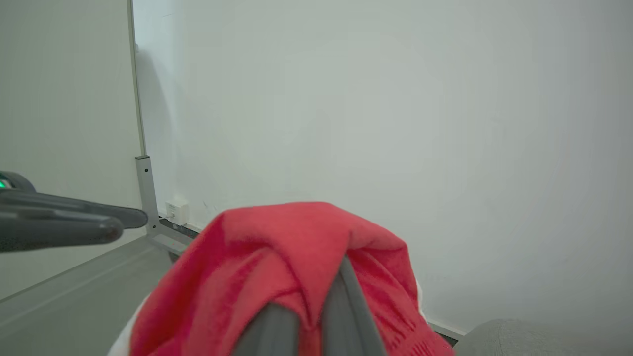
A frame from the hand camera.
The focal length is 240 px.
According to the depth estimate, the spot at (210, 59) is 74.5 centimetres from the camera.
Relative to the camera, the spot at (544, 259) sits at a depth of 50.2 centimetres.
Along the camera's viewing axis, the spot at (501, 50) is 43.9 centimetres out.
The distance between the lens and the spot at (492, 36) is 44.0 centimetres.
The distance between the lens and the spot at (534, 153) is 46.1 centimetres.
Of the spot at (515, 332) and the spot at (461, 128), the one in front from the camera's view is the spot at (515, 332).
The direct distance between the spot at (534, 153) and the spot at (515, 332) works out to 34.3 centimetres.
